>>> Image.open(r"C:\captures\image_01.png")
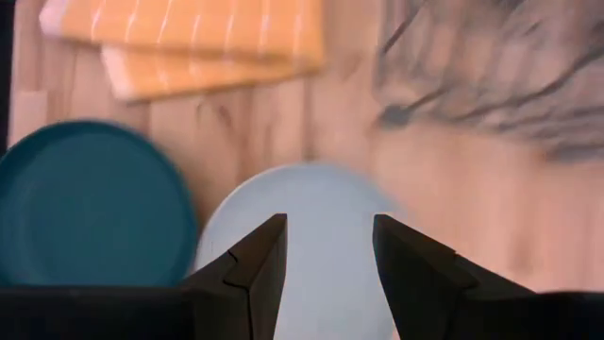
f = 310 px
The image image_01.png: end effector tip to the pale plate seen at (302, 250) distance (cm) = 19.6
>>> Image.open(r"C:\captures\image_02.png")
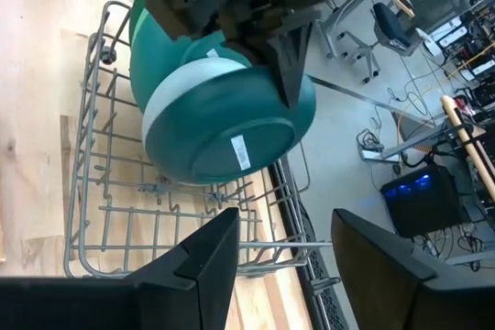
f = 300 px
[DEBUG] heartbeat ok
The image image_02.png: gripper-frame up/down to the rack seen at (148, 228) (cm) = down by 16.9
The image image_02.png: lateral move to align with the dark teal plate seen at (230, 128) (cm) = left by 3.8
